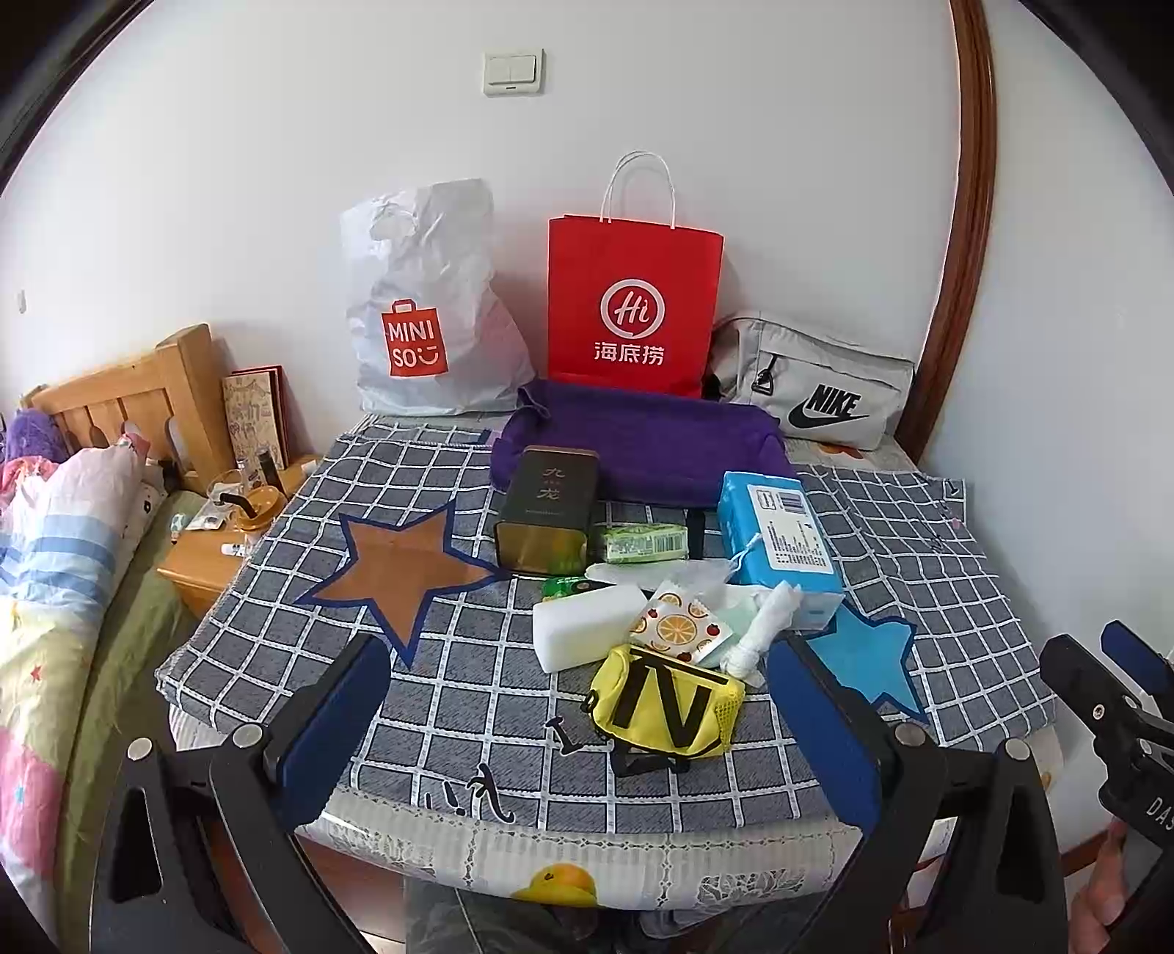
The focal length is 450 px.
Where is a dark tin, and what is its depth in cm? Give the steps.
Location: (547, 507)
Opposite edges: (502, 505), (591, 517)
Size in pixels = sqrt((591 - 502)**2 + (517 - 505)**2) = 90 px
Physical size ~ 7.6 cm
Depth = focal length * physical size / size in pixels = 450 * 7.6 / 90 = 38.0 cm
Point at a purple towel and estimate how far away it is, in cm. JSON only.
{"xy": [646, 441], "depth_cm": 58.1}
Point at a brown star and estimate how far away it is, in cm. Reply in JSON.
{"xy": [400, 566], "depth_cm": 39.2}
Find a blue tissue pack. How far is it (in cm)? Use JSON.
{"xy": [778, 536], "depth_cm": 37.4}
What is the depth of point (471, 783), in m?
0.251
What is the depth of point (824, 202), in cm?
52.4
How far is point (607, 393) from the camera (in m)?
0.624
